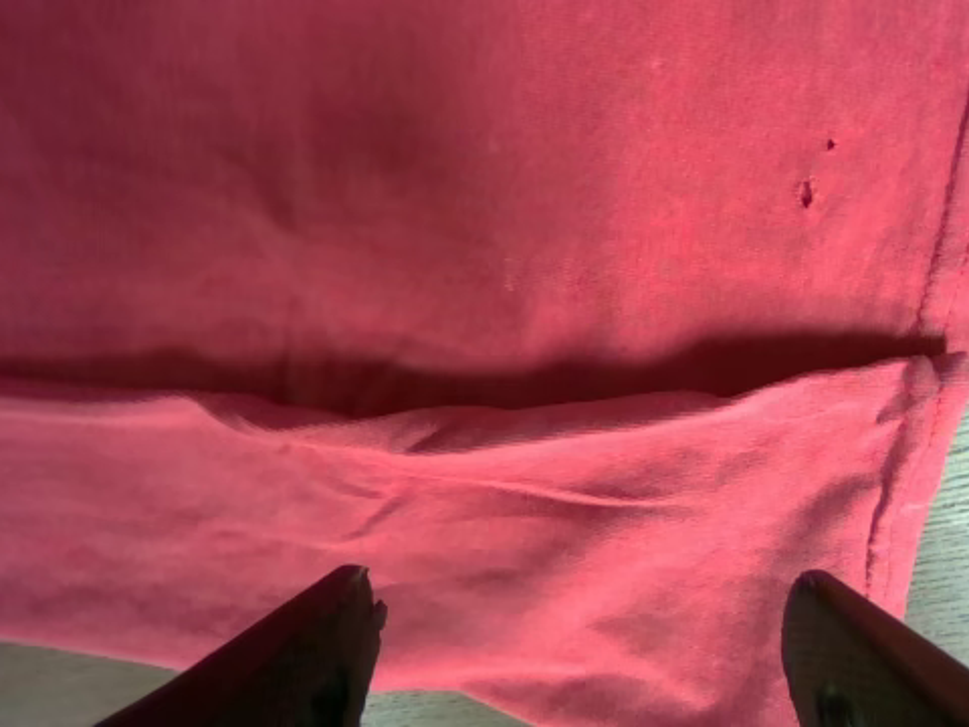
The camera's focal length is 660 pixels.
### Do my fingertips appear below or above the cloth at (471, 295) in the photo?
Below

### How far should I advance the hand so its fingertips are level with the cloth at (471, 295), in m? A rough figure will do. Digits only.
0.08

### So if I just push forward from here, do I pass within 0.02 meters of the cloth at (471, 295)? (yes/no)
No

